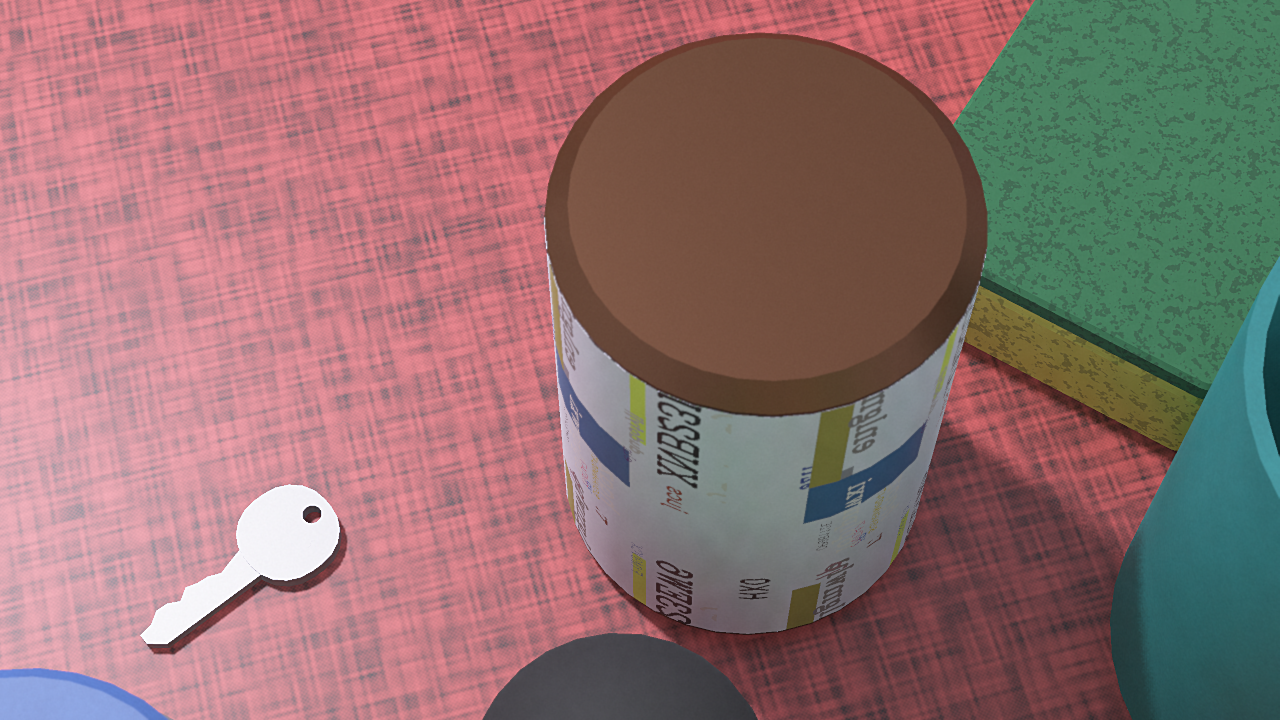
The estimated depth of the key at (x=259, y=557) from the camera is 45.0 centimeters.
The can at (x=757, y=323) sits 35.3 centimeters from the camera.
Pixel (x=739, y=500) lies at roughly 38.2 centimeters from the camera.
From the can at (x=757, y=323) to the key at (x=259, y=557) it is 14.4 centimeters.
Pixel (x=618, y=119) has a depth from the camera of 37.1 centimeters.
